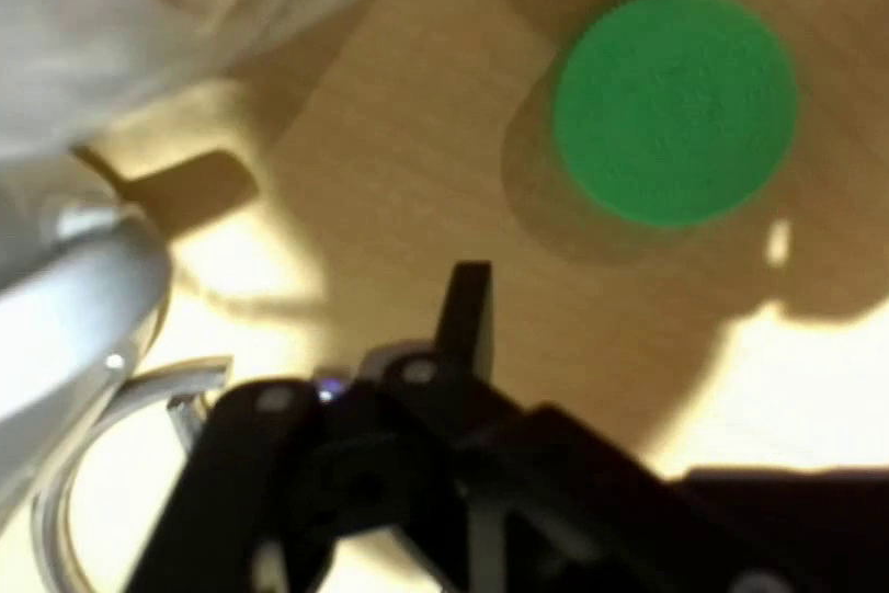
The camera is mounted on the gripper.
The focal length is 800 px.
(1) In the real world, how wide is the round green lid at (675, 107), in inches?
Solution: 2.4 inches.
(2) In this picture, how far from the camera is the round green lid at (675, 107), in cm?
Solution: 19.8 centimeters.
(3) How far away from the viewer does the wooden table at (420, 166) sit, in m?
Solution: 0.215 meters.
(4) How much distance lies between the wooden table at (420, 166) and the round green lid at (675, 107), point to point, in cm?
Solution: 6.9 centimeters.
